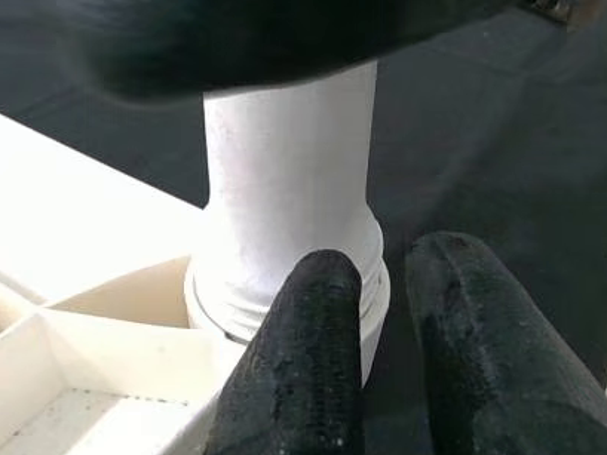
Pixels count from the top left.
| the spot at pixel (563, 111)-the spot at pixel (264, 294) closer to camera | spot at pixel (264, 294) |
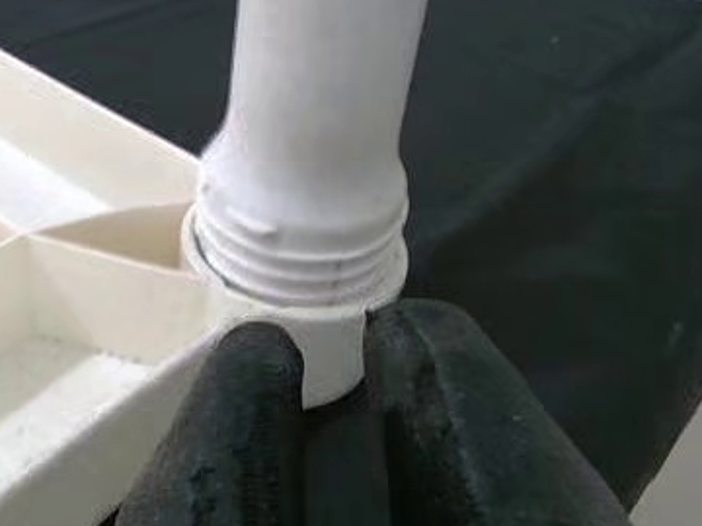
| the spot at pixel (556, 57)-the spot at pixel (260, 141) closer to camera | spot at pixel (260, 141) |
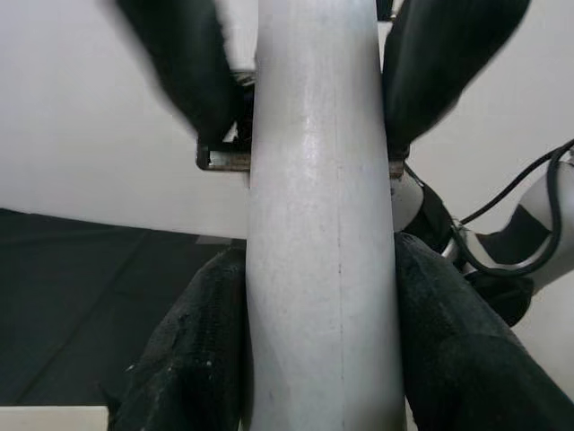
| the spot at pixel (269, 60)-the spot at pixel (347, 397) closer to camera | spot at pixel (347, 397) |
